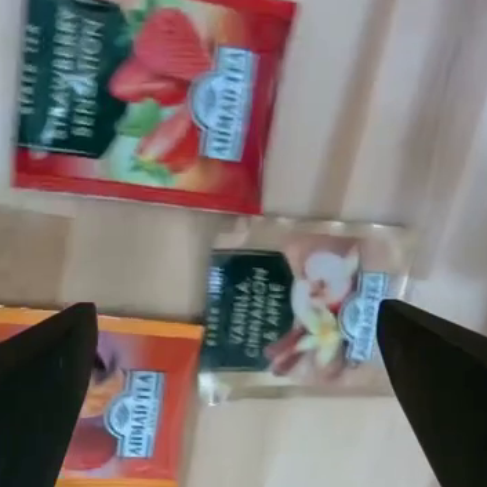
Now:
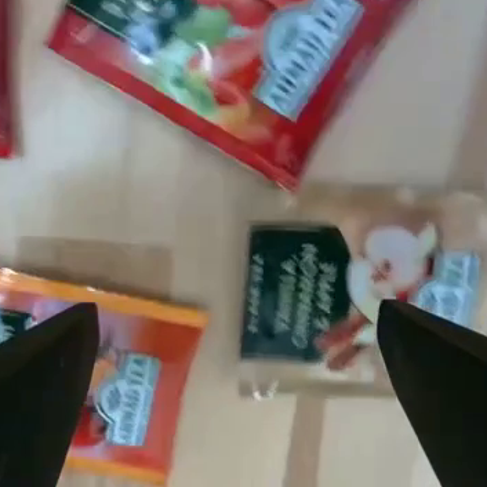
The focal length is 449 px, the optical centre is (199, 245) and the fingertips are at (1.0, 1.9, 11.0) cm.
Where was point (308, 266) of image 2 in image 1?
[259, 287]
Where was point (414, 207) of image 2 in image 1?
[342, 236]
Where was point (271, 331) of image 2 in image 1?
[226, 344]
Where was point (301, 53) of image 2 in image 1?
[224, 107]
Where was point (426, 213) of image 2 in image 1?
[351, 241]
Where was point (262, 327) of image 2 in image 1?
[220, 341]
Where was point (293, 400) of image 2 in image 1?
[245, 404]
